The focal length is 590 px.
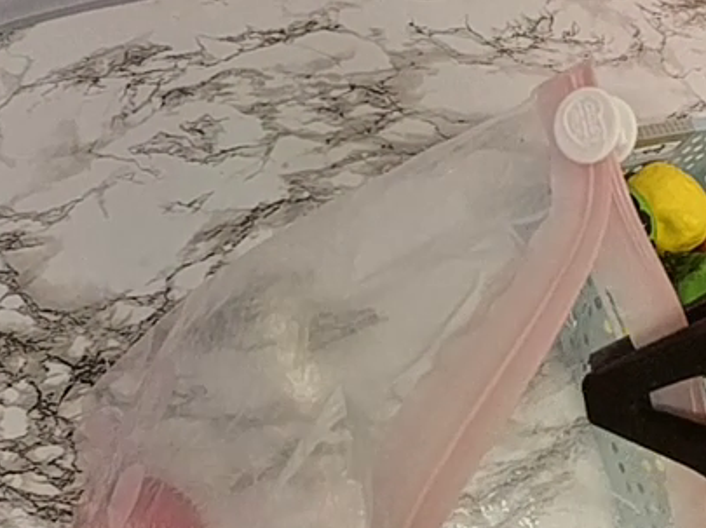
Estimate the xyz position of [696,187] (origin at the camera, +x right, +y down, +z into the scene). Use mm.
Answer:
(251, -58, 379)

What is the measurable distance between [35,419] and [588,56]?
1.774 feet

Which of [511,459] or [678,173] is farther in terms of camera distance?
[678,173]

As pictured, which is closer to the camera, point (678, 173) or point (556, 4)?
point (678, 173)

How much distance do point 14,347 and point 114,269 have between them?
8.7cm

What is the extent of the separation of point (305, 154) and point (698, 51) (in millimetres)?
447

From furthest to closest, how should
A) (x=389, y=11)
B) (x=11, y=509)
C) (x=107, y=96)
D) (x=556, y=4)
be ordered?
(x=556, y=4) > (x=389, y=11) > (x=107, y=96) > (x=11, y=509)

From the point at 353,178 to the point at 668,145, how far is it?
0.772ft

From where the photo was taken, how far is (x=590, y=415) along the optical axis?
0.496 feet

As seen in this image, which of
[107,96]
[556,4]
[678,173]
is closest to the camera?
[678,173]

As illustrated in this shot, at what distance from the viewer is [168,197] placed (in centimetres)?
39.6

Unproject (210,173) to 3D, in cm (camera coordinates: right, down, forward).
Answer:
(-10.1, -6.4, 40.7)

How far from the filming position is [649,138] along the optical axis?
0.363 metres

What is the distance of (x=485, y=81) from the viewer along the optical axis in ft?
1.535

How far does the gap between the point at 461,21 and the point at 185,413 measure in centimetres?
39.6

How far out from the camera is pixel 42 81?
0.421 m

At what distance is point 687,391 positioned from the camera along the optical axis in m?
0.142

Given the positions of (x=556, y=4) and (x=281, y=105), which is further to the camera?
(x=556, y=4)

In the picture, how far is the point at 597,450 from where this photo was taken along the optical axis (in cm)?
36.6

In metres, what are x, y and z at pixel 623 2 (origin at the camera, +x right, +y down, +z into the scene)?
(0.284, -0.282, 0.540)

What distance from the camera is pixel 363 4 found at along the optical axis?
48.5cm

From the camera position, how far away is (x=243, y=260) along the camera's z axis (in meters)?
0.382

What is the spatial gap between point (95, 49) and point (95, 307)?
0.223m
